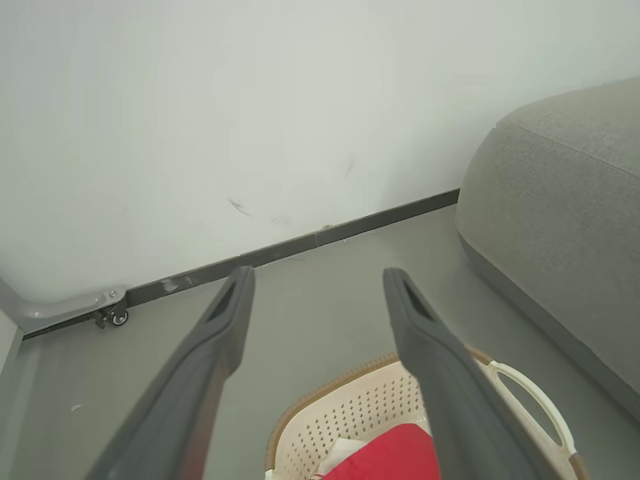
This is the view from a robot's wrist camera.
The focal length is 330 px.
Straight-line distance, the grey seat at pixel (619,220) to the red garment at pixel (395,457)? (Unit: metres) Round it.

The distance is about 0.39 m.

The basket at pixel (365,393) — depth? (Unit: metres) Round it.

About 0.42 m.

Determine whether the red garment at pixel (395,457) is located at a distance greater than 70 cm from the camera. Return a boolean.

False

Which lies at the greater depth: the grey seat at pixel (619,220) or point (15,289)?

Point (15,289) is deeper.

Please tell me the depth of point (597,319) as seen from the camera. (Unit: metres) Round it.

Somewhere near 0.41 m.

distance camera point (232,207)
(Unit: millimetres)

Close to 709 mm.

